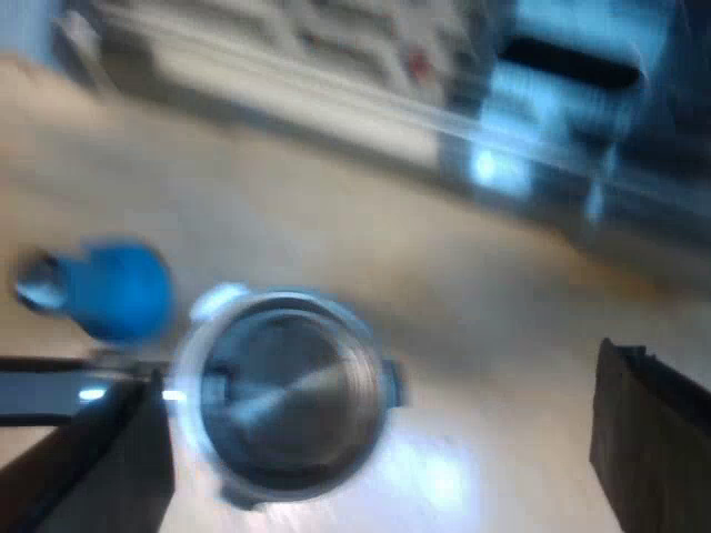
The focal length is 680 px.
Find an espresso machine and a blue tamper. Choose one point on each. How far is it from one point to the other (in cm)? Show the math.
Espresso machine: at (556, 100), depth ~ 26.0 cm
Blue tamper: at (117, 291), depth ~ 30.6 cm
Difference in the image plane ~ 19.8 cm
Depth difference = 30.6 - 26.0 = 4.6 cm
Total distance = sqrt(difference in the image plane**2 + depth difference**2) = sqrt(19.8**2 + 4.6**2) = 20.3 cm
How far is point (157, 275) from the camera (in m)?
0.33
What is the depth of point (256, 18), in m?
0.28
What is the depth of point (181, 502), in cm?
32.8
